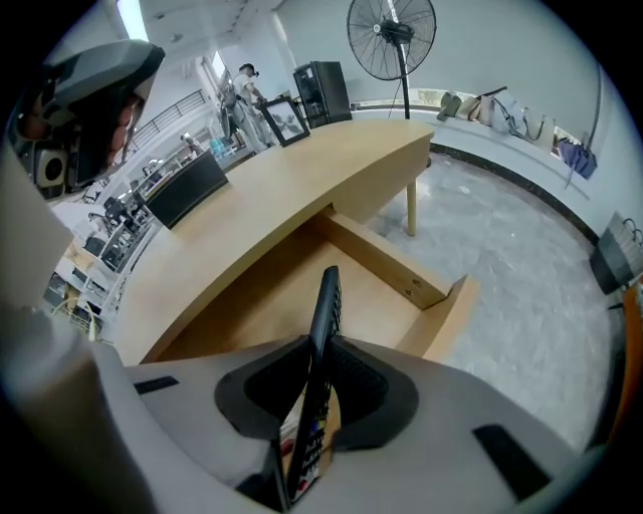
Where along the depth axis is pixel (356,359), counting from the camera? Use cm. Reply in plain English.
8.2 cm, roughly.
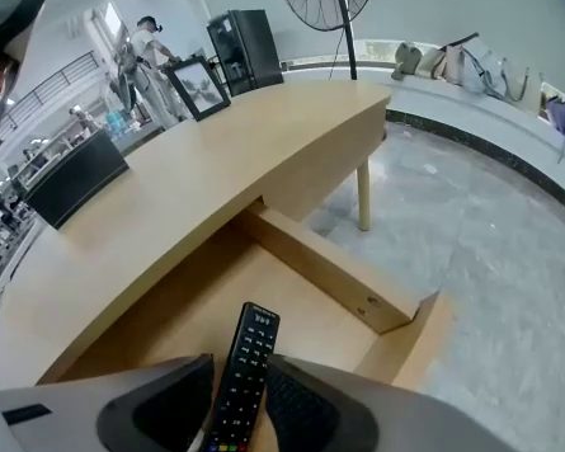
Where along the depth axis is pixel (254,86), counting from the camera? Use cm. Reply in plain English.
160.9 cm, roughly.
